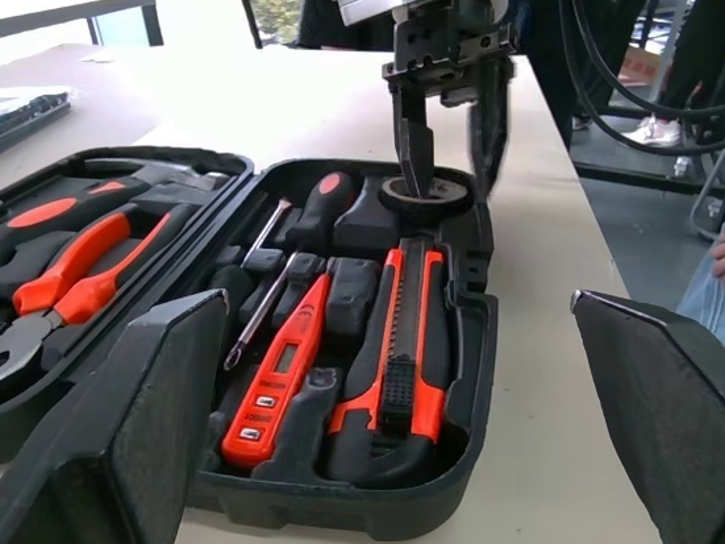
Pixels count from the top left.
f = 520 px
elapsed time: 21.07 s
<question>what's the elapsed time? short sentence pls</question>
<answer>The elapsed time is 21.07 s.</answer>
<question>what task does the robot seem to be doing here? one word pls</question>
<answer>Packing</answer>
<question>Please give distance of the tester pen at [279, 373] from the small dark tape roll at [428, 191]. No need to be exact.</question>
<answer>Approx. 159 millimeters.</answer>
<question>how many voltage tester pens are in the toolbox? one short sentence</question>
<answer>There is one tester pen.</answer>
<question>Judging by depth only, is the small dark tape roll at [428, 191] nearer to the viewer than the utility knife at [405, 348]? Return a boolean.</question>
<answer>False</answer>
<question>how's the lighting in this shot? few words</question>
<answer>Bright, with washed-out areas up top</answer>
